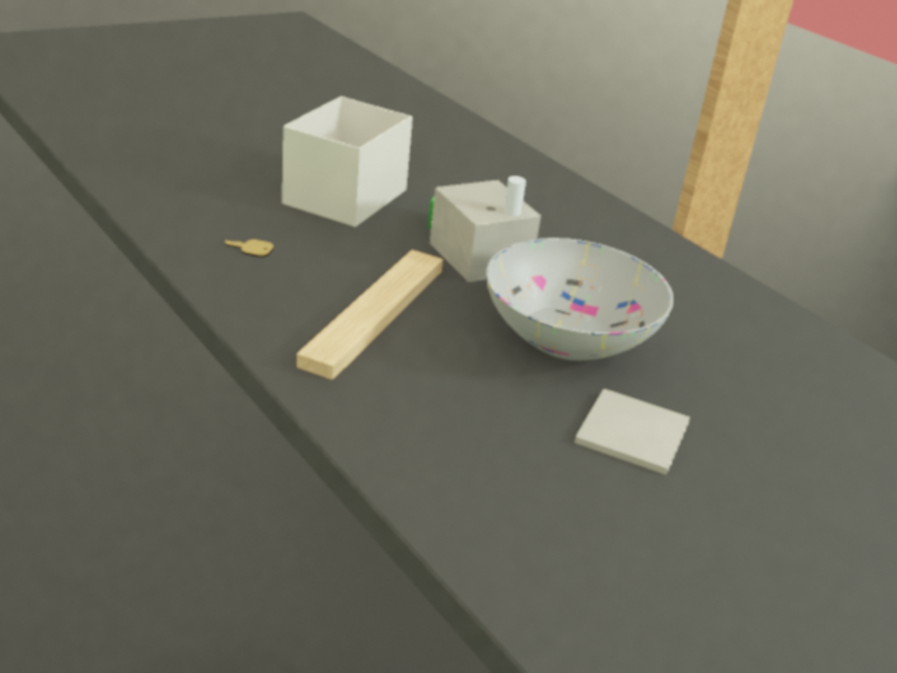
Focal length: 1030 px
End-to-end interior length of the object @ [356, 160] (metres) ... 0.113 m
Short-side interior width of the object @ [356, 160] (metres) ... 0.087 m
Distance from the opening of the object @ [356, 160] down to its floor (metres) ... 0.086 m
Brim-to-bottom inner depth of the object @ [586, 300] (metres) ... 0.053 m
